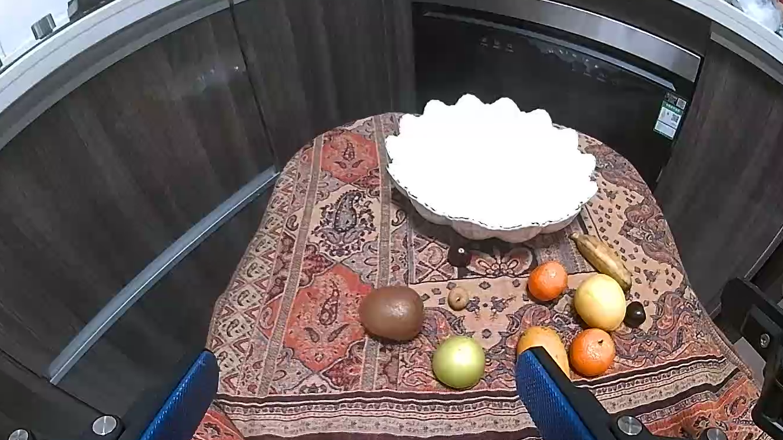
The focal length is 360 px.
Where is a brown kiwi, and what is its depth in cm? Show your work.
Position in the image: (392, 313)
Edge pixels: (359, 318), (423, 311)
Size in the image = sqrt((423 - 359)^2 + (318 - 311)^2) = 64 px
Real size: about 6.1 cm
Distance from the camera = focal length * real size / size in the image = 360 * 6.1 / 64 = 34.3 cm
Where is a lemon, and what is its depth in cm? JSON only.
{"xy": [599, 301], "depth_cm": 30.7}
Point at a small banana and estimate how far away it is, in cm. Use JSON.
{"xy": [602, 260], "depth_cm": 36.2}
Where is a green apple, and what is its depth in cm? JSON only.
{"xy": [458, 362], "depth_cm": 29.5}
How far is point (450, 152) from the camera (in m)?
0.527
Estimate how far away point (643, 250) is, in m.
0.382
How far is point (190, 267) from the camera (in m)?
0.594
